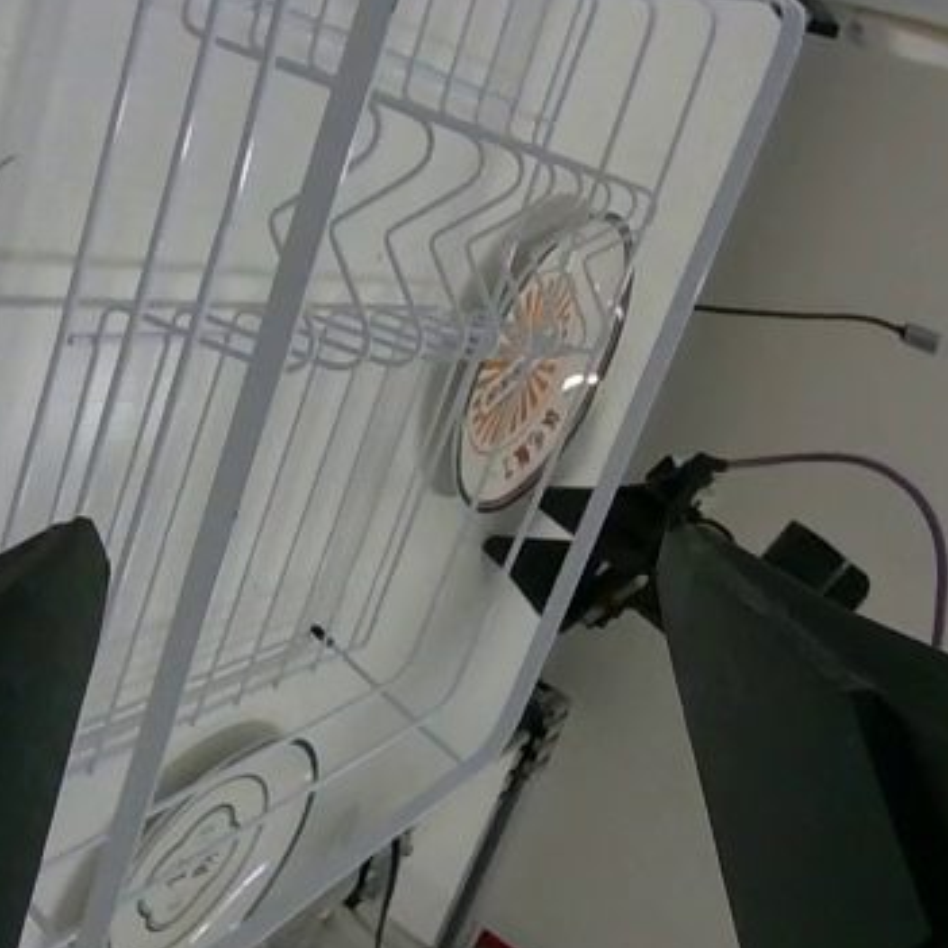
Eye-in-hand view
camera range to the dish rack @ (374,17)	9 inches
